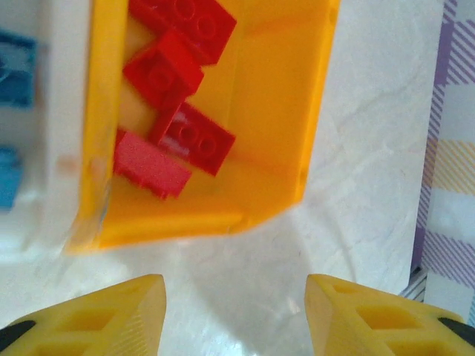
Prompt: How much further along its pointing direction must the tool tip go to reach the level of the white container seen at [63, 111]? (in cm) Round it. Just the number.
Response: 3

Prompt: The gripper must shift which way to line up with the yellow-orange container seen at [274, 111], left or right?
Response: right

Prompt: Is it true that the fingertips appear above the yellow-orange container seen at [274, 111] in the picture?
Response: no

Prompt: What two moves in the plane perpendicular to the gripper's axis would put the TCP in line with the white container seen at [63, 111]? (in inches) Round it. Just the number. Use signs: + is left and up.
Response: 2, 2

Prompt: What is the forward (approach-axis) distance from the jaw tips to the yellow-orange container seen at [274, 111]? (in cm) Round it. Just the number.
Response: 12

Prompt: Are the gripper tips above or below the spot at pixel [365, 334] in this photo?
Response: above

